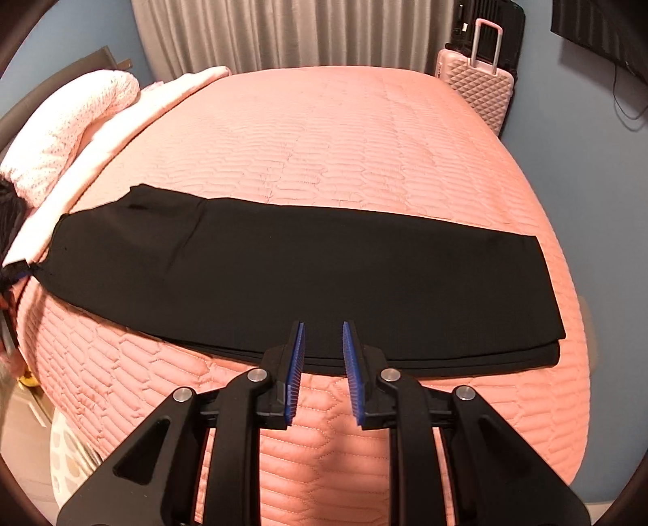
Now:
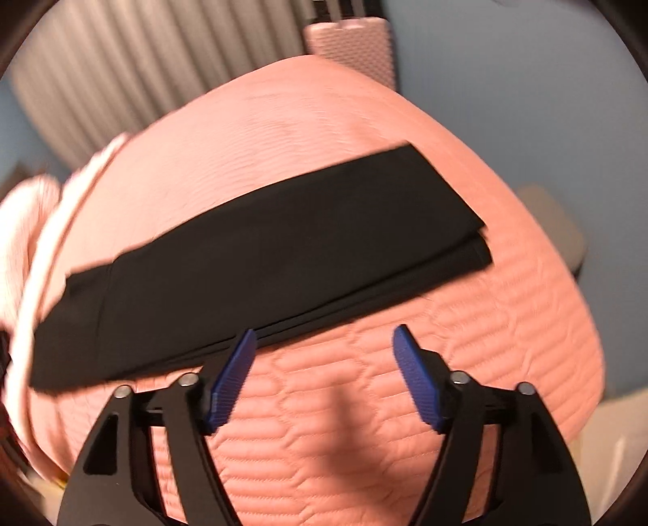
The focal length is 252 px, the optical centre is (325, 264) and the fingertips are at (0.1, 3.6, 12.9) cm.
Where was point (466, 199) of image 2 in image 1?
[560, 309]
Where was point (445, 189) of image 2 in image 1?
[549, 293]
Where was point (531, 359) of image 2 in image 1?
[554, 438]
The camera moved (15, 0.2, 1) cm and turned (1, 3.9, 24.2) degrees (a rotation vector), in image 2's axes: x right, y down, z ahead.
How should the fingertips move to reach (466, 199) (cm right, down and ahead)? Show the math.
Match in image 1: (560, 309)
Lens distortion: too large to triangulate
Depth ≈ 26.4 cm
Right of the camera ≈ 17.2 cm
Down from the camera ≈ -7.9 cm
Offset = (right, down, depth) − fingertips = (17.2, -7.9, 26.4) − (0.1, 3.6, 12.9) = (17.1, -11.5, 13.5) cm
Between the fingers? no
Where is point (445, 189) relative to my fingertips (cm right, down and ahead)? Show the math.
Match in image 1: (549, 293)
Lens distortion: too large to triangulate
Depth ≈ 26.7 cm
Right of the camera ≈ 14.4 cm
Down from the camera ≈ -9.0 cm
Offset = (right, down, depth) − fingertips = (14.4, -9.0, 26.7) − (0.1, 3.6, 12.9) = (14.3, -12.6, 13.8) cm
Between the fingers? no
